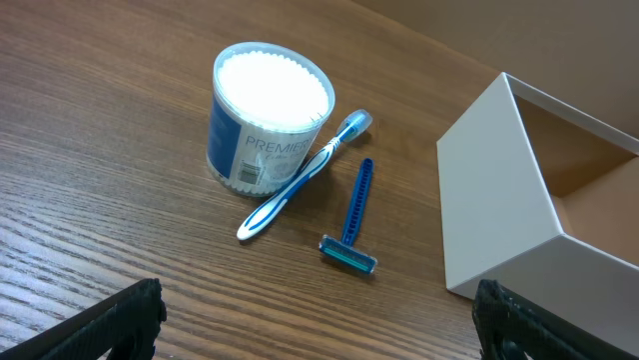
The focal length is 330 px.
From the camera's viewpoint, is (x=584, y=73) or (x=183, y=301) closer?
(x=183, y=301)

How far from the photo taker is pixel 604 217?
0.34 metres

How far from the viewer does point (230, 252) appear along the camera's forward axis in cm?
21.7

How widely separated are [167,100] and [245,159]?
0.12 m

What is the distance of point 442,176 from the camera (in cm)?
33.3

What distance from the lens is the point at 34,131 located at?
0.22 meters

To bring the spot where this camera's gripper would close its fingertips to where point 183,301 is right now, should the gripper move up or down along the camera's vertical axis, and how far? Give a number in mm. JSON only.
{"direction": "down", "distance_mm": 37}

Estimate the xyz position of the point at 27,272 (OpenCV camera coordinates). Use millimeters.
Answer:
(-156, 49, 171)

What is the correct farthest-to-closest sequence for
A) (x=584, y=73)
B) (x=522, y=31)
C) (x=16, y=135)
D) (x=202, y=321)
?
1. (x=584, y=73)
2. (x=522, y=31)
3. (x=16, y=135)
4. (x=202, y=321)

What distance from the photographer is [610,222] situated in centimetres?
33.7

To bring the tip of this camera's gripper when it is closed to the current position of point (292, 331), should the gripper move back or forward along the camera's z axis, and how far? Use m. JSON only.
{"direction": "forward", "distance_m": 0.106}

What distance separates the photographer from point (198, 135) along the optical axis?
263 millimetres

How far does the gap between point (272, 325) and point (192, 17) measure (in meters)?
0.33

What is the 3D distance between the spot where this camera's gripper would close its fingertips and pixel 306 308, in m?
0.13

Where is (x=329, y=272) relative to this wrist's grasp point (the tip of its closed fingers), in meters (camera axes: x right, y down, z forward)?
(0.008, 0.032, 0.139)

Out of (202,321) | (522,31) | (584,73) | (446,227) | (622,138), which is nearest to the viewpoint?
(202,321)

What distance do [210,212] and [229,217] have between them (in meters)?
0.01

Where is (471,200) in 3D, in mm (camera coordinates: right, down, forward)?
(128, 16, 274)

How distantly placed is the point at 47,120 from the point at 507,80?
0.38 meters

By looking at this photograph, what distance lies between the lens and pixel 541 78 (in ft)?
1.96

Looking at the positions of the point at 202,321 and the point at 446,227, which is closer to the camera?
the point at 202,321

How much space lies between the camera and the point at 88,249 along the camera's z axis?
0.614 ft

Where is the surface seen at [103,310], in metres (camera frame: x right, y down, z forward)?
(-0.049, 0.029, 0.072)

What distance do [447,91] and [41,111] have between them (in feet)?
1.50

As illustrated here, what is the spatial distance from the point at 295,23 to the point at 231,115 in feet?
0.95

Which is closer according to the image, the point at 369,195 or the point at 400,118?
the point at 369,195

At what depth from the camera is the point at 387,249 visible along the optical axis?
265 mm
